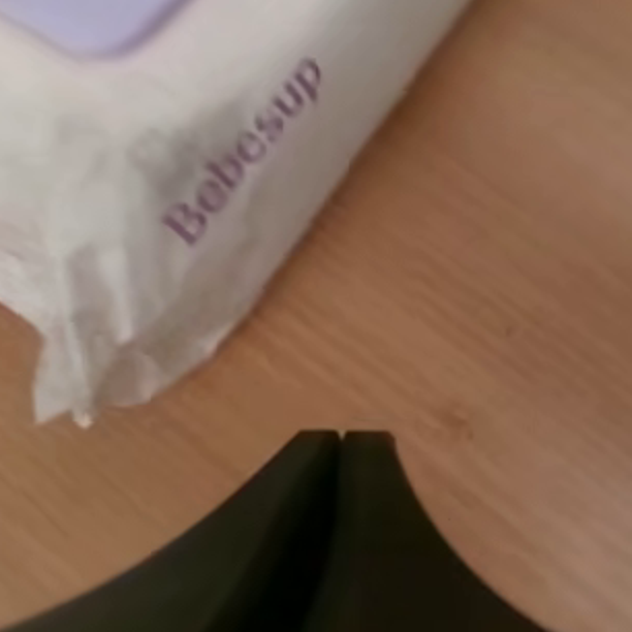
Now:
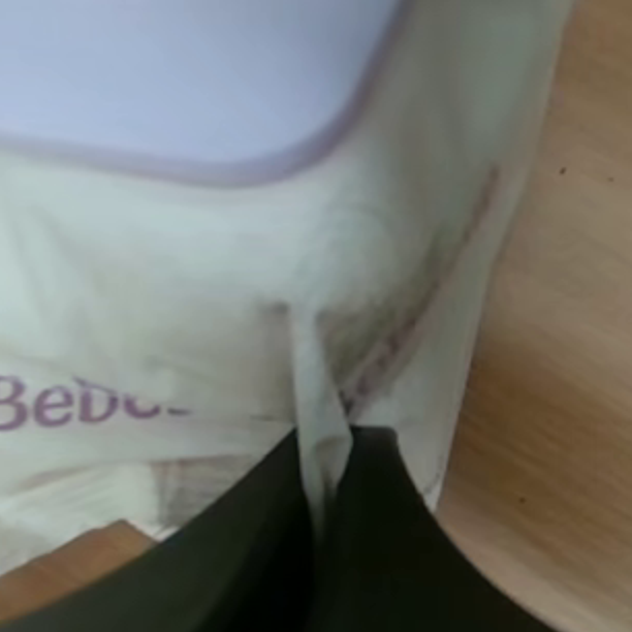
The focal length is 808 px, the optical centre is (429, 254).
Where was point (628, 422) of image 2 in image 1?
[515, 228]
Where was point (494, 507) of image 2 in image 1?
[404, 280]
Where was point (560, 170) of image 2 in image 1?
[495, 35]
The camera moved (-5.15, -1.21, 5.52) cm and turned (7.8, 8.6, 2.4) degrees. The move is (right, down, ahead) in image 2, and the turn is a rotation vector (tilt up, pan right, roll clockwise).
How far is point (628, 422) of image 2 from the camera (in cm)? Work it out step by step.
Match in image 1: (515, 228)
Lens distortion: small
Without the rotation = (515, 228) rotated by (-7.8, -8.6, -2.4) degrees = (394, 337)
Disparity in x = 394 - 628 = -234 px
Pixels from centre = 394 - 429 = -35 px
Depth = (focal length × move right - pixels from centre × move ahead) / disparity = (808 × (-5.15) - (-35) × 5.52) / (-234) = (-4161.2 - (-193.2)) / (-234) = -3968 / (-234) = 17.0 cm
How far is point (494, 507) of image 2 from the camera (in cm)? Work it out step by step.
Match in image 1: (404, 280)
Lens distortion: small
Without the rotation = (404, 280) rotated by (-7.8, -8.6, -2.4) degrees = (283, 396)
Disparity in x = 283 - 494 = -211 px
Pixels from centre = 283 - 429 = -146 px
Depth = (focal length × move right - pixels from centre × move ahead) / disparity = (808 × (-5.15) - (-146) × 5.52) / (-211) = (-4161.2 - (-805.92)) / (-211) = -3355.28 / (-211) = 15.9 cm
